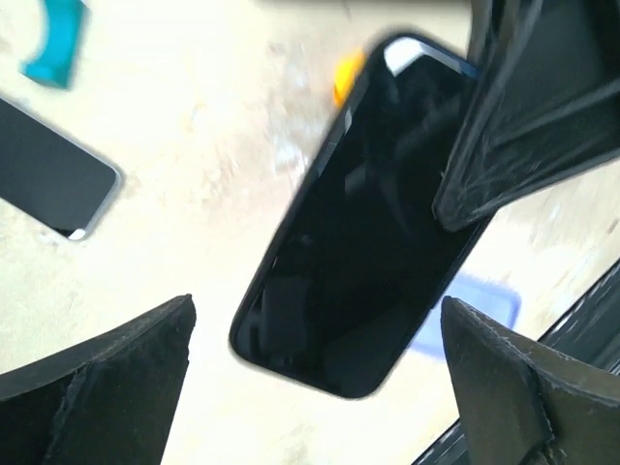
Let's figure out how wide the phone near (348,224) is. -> 71 millimetres
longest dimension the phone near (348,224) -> 143 millimetres
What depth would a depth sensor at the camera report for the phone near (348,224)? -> 159 millimetres
